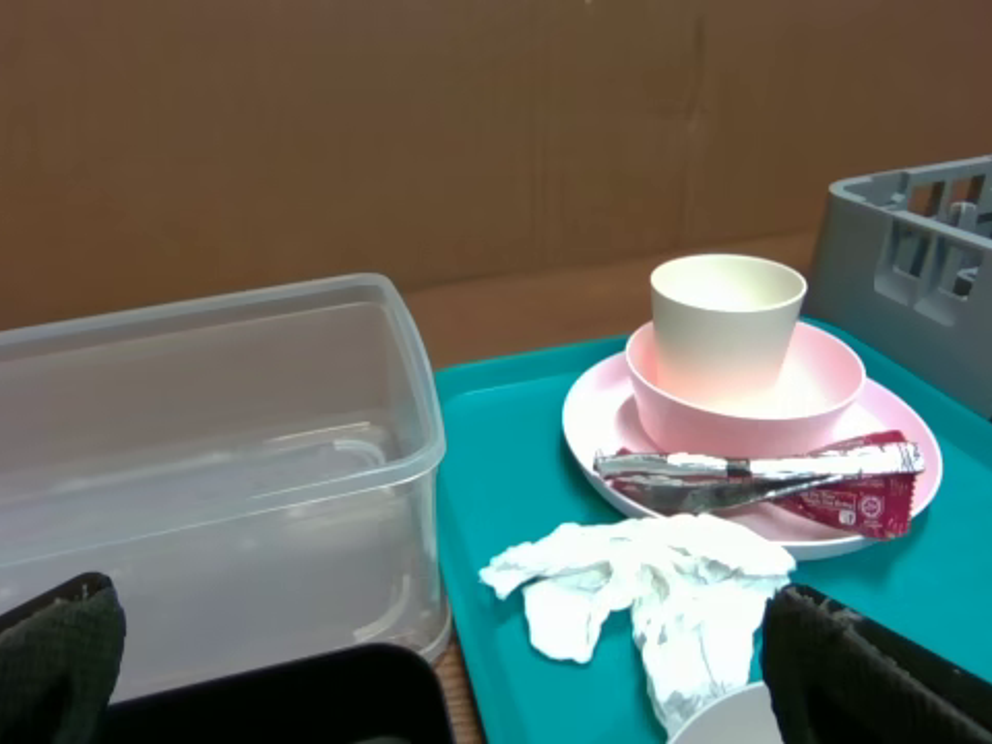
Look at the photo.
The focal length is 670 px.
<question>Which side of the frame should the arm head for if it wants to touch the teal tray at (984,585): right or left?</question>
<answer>Right.</answer>
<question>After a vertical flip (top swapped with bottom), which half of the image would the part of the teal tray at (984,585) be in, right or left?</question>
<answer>Right.</answer>
